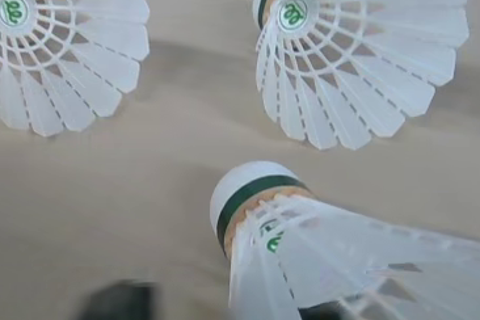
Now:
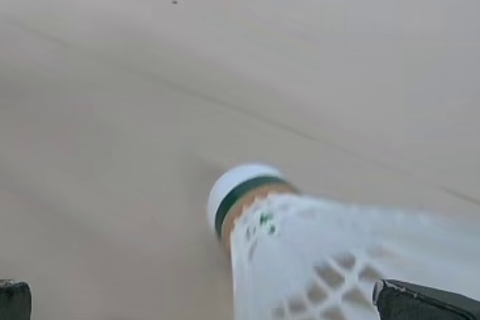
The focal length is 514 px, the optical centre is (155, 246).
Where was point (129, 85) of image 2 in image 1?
out of view
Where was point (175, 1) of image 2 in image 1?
out of view
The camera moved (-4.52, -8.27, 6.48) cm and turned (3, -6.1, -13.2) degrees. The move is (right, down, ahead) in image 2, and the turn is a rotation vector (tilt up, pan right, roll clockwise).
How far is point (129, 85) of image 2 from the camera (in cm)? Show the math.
Match in image 1: out of view, so can't triangulate
Estimated depth ≈ 20.6 cm
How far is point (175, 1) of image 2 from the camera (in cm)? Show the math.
Match in image 1: out of view, so can't triangulate
Estimated depth ≈ 26.3 cm
